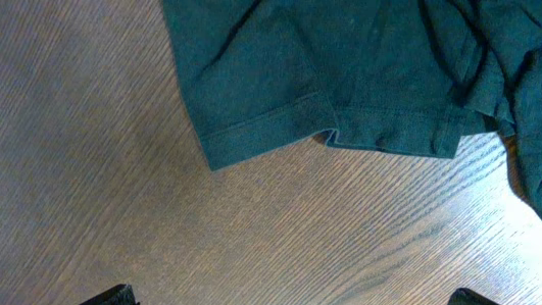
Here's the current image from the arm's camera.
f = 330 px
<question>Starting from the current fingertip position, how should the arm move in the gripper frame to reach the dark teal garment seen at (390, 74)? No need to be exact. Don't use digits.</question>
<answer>Right by fifty-eight millimetres, up by forty-eight millimetres and forward by one hundred thirty-four millimetres</answer>
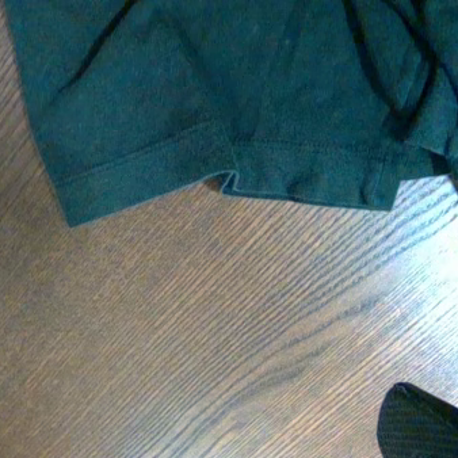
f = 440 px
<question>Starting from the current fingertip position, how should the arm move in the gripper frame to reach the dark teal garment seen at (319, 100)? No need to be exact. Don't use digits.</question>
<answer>Right by sixty-four millimetres, up by forty-seven millimetres and forward by one hundred thirty-four millimetres</answer>
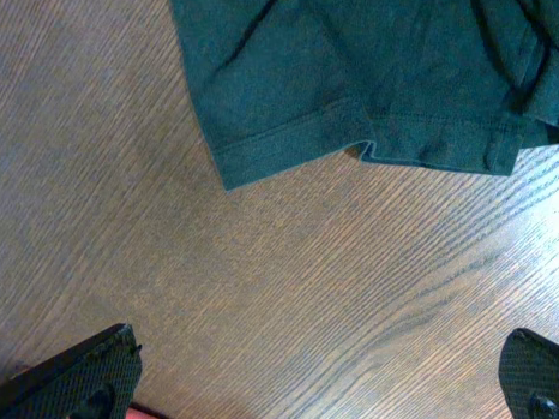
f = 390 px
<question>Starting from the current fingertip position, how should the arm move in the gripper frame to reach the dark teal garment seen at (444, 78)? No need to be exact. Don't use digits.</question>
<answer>Right by sixty-two millimetres, up by forty-seven millimetres and forward by one hundred thirty-four millimetres</answer>
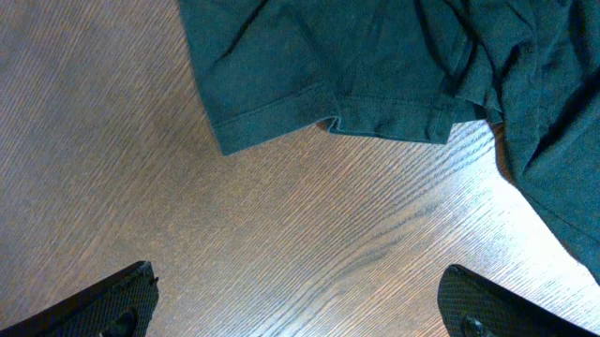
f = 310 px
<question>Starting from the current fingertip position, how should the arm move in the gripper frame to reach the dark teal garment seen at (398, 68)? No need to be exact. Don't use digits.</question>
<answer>Right by sixty-five millimetres, up by forty-eight millimetres and forward by one hundred thirty-three millimetres</answer>
